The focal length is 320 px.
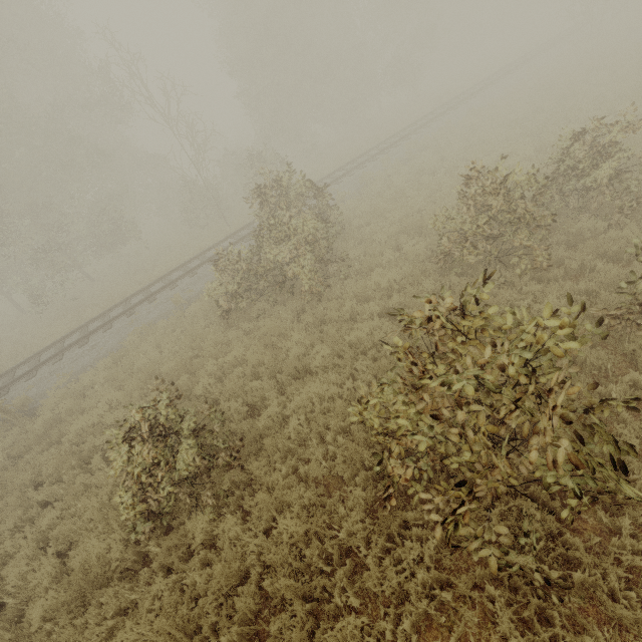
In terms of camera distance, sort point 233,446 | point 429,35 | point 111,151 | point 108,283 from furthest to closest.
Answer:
1. point 429,35
2. point 111,151
3. point 108,283
4. point 233,446

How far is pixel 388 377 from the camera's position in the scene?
635 centimetres

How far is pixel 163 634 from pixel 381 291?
7.80m

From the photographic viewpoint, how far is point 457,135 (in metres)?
17.6

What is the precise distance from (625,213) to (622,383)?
191 inches

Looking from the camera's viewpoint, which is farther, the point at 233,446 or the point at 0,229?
the point at 0,229

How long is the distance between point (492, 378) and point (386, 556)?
3229 millimetres

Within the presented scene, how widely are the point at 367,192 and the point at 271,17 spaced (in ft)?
58.6

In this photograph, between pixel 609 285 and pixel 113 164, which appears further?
pixel 113 164

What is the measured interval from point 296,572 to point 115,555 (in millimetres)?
3271

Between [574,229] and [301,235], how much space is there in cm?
694

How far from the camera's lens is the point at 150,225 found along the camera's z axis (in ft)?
108

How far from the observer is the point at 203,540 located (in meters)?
5.46

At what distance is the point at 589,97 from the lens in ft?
47.2

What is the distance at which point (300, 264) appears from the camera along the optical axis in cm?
952

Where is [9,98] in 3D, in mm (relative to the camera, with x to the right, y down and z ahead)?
(-17435, -12438, 17969)

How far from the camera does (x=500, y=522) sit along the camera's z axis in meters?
4.13

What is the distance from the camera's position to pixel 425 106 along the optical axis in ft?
88.3

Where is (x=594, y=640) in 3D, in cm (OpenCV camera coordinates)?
(264, 308, 310)

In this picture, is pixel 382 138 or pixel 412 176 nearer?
pixel 412 176

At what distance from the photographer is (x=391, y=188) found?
14.5 metres

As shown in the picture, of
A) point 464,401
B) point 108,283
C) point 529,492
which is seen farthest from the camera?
point 108,283
